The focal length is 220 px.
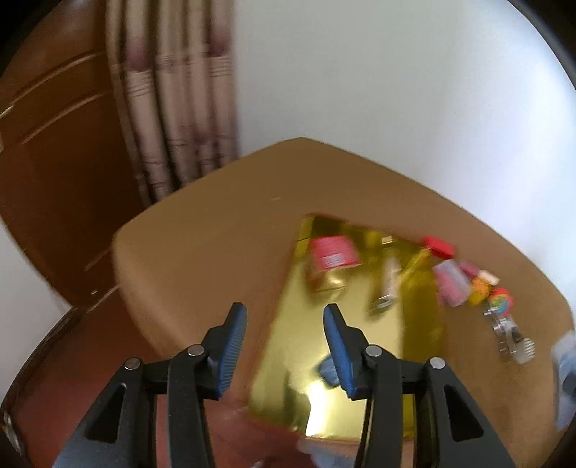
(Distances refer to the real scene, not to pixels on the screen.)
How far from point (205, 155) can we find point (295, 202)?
23.19 inches

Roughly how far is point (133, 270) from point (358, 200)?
0.400m

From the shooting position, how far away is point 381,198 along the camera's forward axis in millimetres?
403

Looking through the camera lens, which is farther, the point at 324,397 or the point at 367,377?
the point at 324,397

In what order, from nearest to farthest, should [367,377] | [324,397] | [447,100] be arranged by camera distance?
[367,377], [324,397], [447,100]

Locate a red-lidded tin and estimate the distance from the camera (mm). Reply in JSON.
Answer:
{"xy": [333, 256], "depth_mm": 232}

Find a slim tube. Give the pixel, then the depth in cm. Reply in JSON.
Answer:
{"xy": [388, 284], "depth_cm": 22.6}

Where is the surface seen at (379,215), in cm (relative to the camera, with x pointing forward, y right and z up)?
(36.6, 16.9, 5.8)

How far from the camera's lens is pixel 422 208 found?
39.6 cm

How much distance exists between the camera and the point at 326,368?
0.587 feet

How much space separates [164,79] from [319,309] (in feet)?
2.512

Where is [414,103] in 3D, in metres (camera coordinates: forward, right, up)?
(0.384, 0.315, 0.351)

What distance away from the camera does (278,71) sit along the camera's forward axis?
53.2 centimetres

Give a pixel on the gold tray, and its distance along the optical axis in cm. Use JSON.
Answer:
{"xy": [300, 336], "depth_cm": 21.1}

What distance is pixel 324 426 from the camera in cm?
14.9

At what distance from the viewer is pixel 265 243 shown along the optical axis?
30.0 centimetres

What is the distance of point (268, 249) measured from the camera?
293 mm

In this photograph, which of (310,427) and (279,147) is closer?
(310,427)

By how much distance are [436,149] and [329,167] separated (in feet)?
0.950

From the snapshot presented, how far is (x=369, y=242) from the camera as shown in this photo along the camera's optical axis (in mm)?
277
